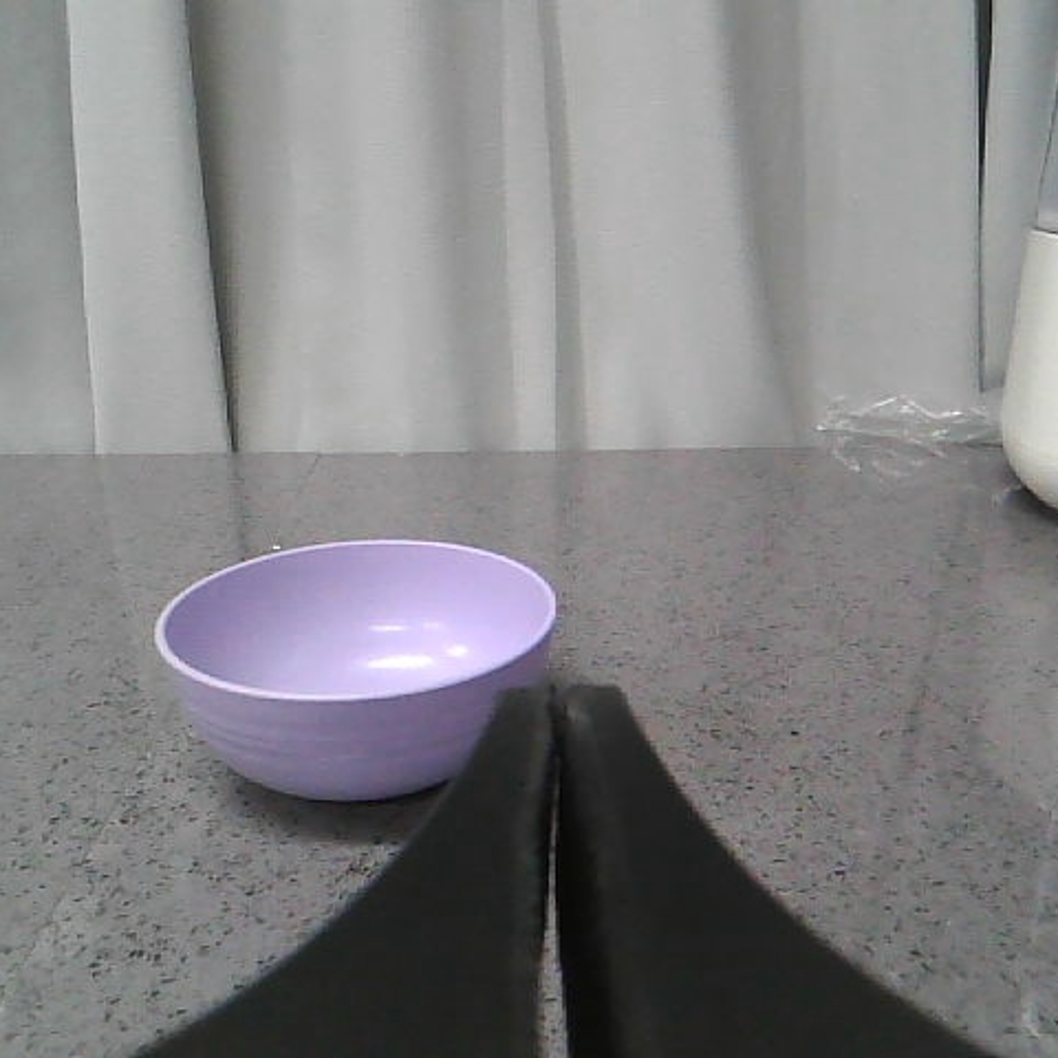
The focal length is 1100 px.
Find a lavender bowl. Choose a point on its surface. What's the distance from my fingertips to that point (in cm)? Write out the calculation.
Where the fingertips would meet: at (561, 769), depth ≈ 12.0 cm
Lavender bowl: at (344, 671), depth ≈ 41.7 cm
Forward = object depth − fingertip depth = 41.7 − 12.0 = 29.7 cm
Right of the fingertips ≈ -8.2 cm
Down from the fingertips ≈ 3.7 cm
Distance = √(forward² + right² + down²) = √(29.7² + (-8.2)² + 3.7²) = 31.0 cm
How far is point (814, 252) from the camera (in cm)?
81.5
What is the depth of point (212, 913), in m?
0.313
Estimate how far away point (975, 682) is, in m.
0.454
